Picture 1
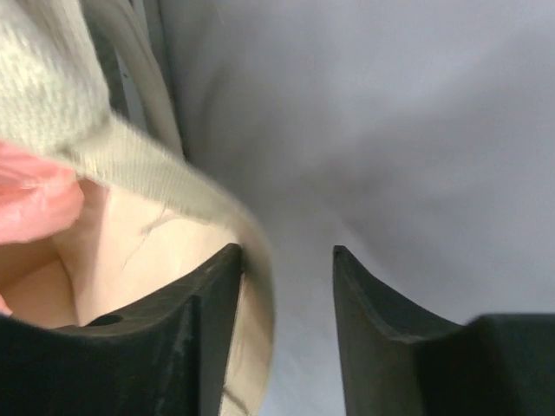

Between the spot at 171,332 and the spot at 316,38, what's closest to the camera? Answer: The spot at 171,332.
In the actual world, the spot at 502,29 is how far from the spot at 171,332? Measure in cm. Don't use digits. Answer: Thirteen centimetres.
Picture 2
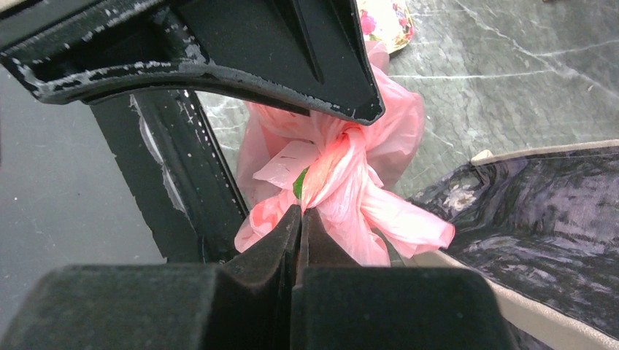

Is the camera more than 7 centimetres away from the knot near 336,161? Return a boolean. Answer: True
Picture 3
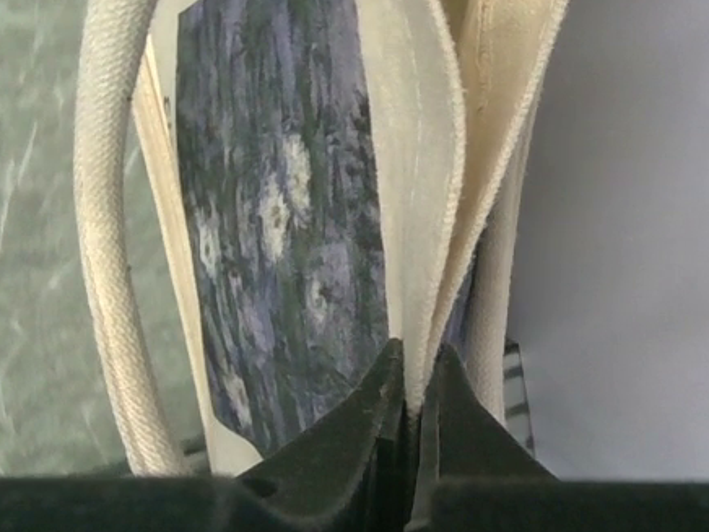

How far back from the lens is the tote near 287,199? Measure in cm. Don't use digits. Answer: Twenty centimetres.
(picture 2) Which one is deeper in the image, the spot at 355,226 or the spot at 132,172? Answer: The spot at 132,172.
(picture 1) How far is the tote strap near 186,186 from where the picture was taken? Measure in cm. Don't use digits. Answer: Fourteen centimetres.
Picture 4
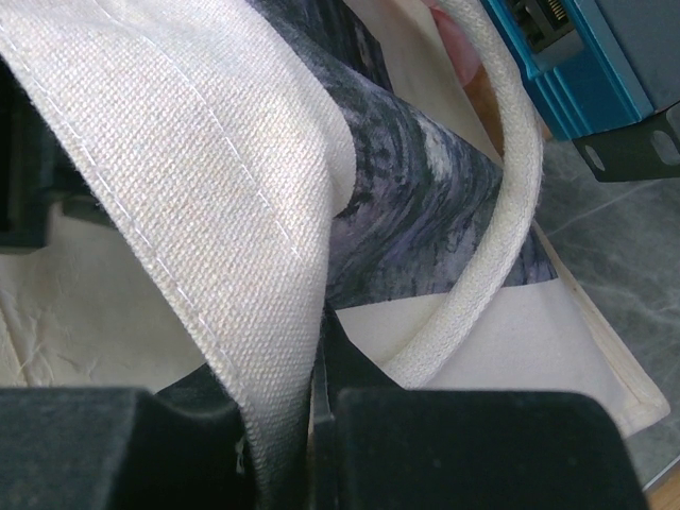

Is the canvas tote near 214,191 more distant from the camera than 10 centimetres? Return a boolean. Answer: False
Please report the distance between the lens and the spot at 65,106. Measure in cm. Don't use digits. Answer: Seven centimetres.
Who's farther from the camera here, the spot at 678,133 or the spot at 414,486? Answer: The spot at 678,133.
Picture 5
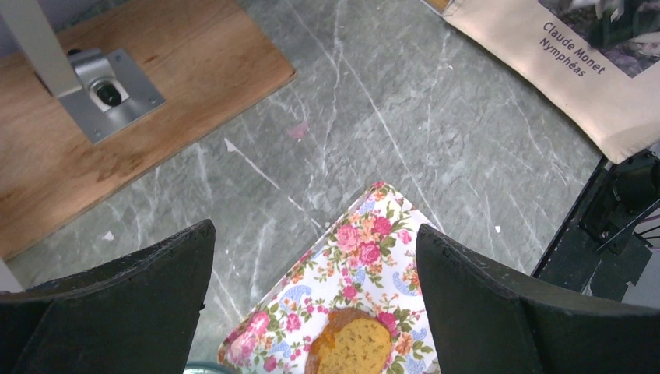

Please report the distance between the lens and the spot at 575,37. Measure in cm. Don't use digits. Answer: Forty-eight centimetres.
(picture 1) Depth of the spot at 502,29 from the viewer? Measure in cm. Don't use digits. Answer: Eleven centimetres.
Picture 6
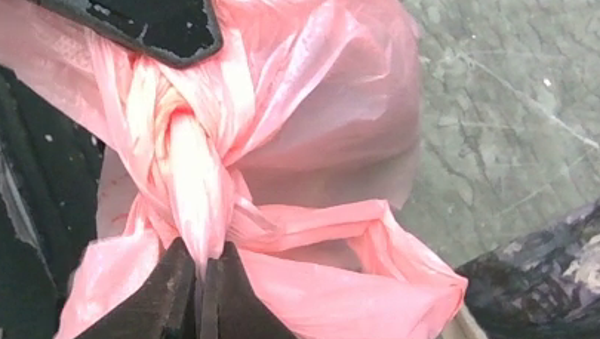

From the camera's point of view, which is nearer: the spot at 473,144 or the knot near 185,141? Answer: The knot near 185,141.
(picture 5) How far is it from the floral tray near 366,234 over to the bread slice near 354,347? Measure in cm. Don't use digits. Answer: Fourteen centimetres.
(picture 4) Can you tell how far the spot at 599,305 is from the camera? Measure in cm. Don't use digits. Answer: Thirty-nine centimetres.
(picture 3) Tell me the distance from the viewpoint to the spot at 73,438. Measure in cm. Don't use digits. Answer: Forty-two centimetres.
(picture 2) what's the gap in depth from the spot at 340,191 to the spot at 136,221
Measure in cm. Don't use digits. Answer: Twenty-four centimetres.
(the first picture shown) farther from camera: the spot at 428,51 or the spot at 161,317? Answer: The spot at 428,51.
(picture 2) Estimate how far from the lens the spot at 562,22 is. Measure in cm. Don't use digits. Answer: Thirty-eight centimetres.
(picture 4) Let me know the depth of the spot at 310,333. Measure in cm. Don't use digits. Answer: Eight centimetres.
